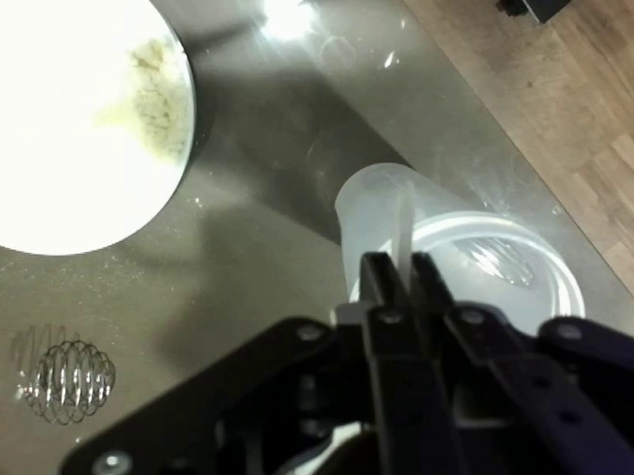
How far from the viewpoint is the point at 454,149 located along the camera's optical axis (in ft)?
1.319

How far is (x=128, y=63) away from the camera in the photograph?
305mm

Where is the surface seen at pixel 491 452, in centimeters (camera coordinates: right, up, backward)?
(2.7, -3.3, -9.1)

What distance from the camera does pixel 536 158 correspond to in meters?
1.385

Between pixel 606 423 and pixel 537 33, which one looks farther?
pixel 537 33

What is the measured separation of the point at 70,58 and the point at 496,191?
0.924 feet

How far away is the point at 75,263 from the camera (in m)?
0.405

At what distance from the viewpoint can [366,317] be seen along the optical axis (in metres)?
0.131

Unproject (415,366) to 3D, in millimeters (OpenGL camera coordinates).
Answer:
(17, -22, -103)

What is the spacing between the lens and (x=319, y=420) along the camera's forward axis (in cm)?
12.3

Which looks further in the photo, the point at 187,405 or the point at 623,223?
the point at 623,223

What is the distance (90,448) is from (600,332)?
0.099 metres

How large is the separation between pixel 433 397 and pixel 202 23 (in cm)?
32.8

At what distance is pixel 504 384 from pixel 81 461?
67 mm

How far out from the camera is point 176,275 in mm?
414

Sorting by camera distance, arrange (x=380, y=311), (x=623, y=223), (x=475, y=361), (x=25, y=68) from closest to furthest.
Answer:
(x=475, y=361) < (x=380, y=311) < (x=25, y=68) < (x=623, y=223)

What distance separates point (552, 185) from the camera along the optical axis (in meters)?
1.406

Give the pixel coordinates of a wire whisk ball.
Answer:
(70,381)
